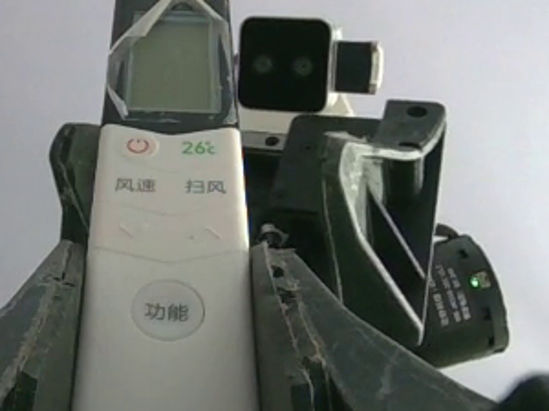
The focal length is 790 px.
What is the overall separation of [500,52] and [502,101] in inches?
2.26

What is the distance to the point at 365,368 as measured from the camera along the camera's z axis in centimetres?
9.1

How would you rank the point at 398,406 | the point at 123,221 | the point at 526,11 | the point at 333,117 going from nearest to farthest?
1. the point at 398,406
2. the point at 123,221
3. the point at 333,117
4. the point at 526,11

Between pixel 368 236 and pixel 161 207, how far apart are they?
104 mm

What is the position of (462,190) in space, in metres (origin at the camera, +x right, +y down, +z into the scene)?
(0.212, -0.018, 0.933)

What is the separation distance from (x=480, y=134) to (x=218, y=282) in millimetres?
843

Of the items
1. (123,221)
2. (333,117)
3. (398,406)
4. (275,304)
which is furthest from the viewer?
(333,117)

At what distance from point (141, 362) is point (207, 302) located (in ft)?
0.05

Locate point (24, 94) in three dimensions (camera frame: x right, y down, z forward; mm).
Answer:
(-262, -117, 800)

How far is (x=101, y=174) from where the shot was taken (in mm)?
149

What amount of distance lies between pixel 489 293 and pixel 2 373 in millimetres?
297

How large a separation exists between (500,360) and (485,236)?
145 millimetres

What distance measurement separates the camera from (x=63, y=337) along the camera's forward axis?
4.36 inches

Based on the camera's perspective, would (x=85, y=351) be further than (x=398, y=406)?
Yes

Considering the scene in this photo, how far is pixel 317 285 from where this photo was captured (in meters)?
0.12

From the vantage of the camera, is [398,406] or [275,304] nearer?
[398,406]

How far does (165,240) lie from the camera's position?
0.459ft

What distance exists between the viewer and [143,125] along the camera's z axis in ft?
0.52

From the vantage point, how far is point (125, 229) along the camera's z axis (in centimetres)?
14.0

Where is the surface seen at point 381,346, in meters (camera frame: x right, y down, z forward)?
(0.013, 0.017, 0.099)

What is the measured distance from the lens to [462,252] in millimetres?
369

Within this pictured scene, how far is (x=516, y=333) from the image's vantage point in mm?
957

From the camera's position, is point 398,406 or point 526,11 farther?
point 526,11
